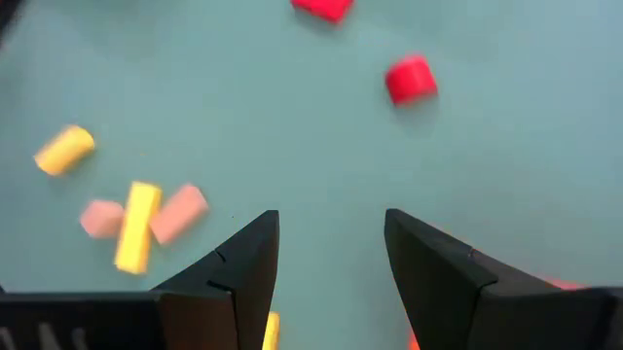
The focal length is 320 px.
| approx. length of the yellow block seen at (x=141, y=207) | 9.3 centimetres |
